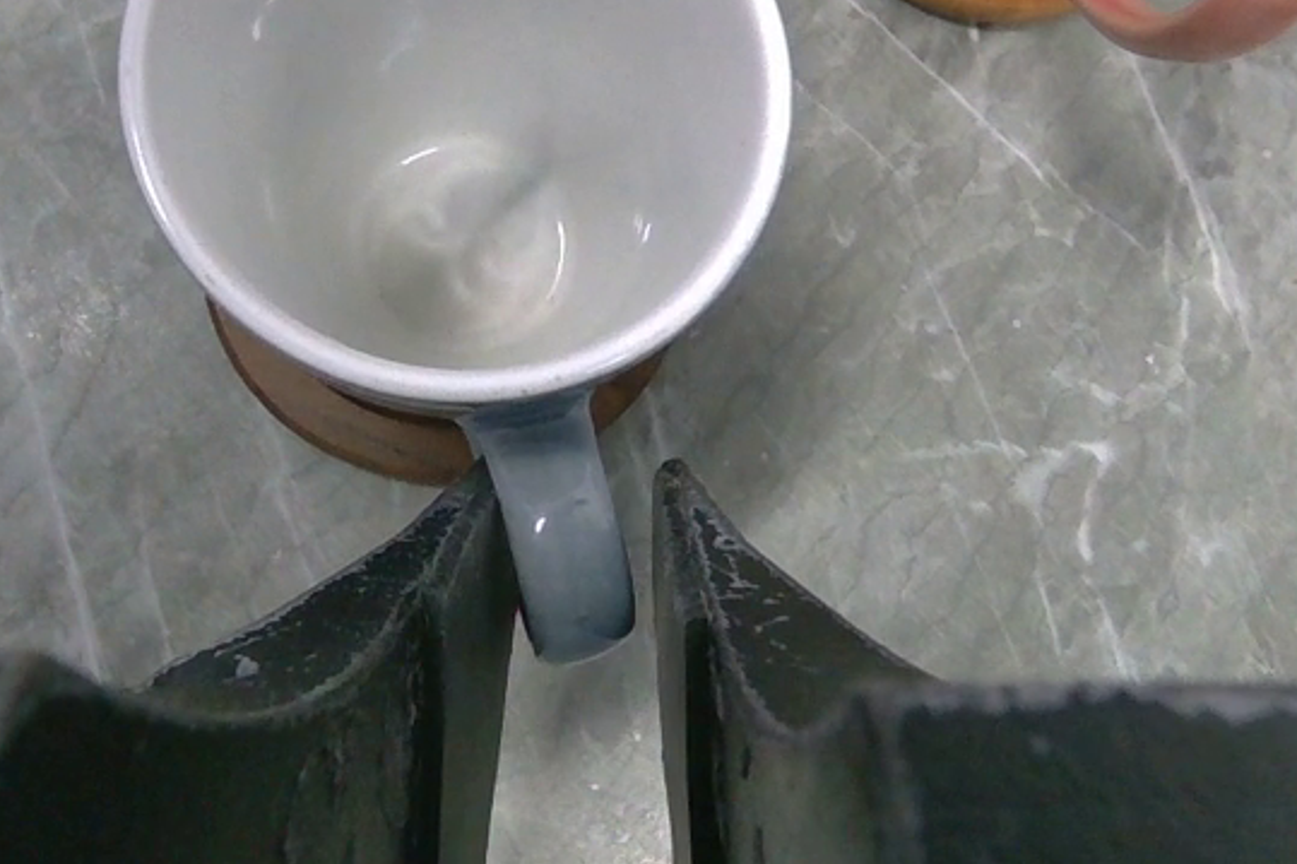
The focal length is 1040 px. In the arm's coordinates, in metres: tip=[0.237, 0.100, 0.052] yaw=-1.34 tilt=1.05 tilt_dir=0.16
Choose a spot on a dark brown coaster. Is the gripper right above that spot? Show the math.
Dark brown coaster: at (405, 446)
Where the gripper would land: (590, 448)
Gap right in the image ≈ -0.029 m
Gap up in the image ≈ 0.002 m
Image right, in the arm's axes = (cos(yaw), sin(yaw)) = (cos(-1.34), sin(-1.34)) = (0.229, -0.973)
Image up, in the arm's axes = (-sin(yaw), cos(yaw)) = (0.973, 0.229)
Move = gap right · image right + gap up · image up = -0.029 · (0.229, -0.973) + 0.002 · (0.973, 0.229) = (-0.005, 0.029) m
Target = tip + move = (0.237, 0.100) + (-0.005, 0.029) = (0.232, 0.129) m
Length of the move = √((-0.005)² + 0.029²) = 0.029 m
Lined up (within 0.02 m)? 0.029 ≥ 0.02, so no
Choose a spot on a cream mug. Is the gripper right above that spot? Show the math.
Cream mug: at (453, 61)
Where the gripper would land: (590, 448)
Gap right in the image ≈ -0.022 m
Gap up in the image ≈ 0.055 m
Image right, in the arm's axes = (cos(yaw), sin(yaw)) = (cos(-1.34), sin(-1.34)) = (0.229, -0.973)
Image up, in the arm's axes = (-sin(yaw), cos(yaw)) = (0.973, 0.229)
Move = gap right · image right + gap up · image up = -0.022 · (0.229, -0.973) + 0.055 · (0.973, 0.229) = (0.048, 0.034) m
Target = tip + move = (0.237, 0.100) + (0.048, 0.034) = (0.285, 0.134) m
Length of the move = √(0.048² + 0.034²) = 0.059 m
Lined up (within 0.02 m)? 0.059 ≥ 0.02, so no
